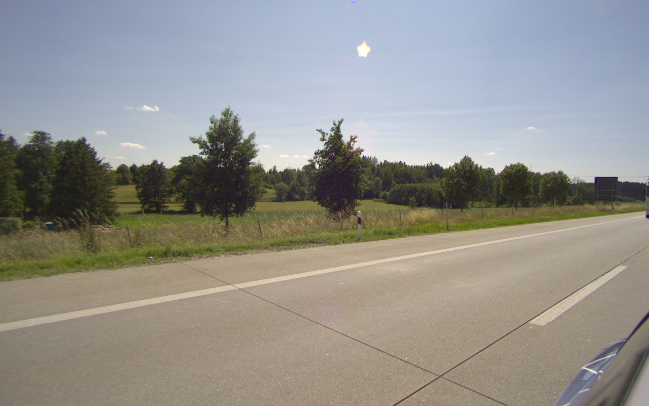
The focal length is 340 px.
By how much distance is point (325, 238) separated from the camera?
13.2 m

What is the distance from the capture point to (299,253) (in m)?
9.44

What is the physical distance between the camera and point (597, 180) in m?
53.7

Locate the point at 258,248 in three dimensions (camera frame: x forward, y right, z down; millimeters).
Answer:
(11006, -2135, 1415)

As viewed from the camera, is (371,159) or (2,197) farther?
(2,197)

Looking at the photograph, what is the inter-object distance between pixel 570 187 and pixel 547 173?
4.40 metres

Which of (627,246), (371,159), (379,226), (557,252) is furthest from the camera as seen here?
(371,159)

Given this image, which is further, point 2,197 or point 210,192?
point 2,197

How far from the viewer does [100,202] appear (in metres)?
57.3

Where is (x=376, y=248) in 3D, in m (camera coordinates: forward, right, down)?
(10.52, 1.60, 1.35)

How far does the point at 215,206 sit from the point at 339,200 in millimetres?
10588

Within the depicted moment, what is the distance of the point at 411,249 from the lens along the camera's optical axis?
10.3 metres

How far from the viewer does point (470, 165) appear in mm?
43085

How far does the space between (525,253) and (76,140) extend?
82.3 metres

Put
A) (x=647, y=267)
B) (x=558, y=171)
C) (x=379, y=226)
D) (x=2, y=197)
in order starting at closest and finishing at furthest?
(x=647, y=267) < (x=379, y=226) < (x=2, y=197) < (x=558, y=171)

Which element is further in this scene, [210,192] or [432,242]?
[210,192]

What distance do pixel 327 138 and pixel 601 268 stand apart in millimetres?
24142

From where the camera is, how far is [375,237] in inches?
525

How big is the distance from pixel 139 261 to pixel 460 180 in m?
41.1

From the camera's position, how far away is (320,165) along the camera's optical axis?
29553 millimetres

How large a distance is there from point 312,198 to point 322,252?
64.7 feet

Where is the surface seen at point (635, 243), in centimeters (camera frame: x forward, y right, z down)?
(1238, 1117, 139)

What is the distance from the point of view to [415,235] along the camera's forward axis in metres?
15.0
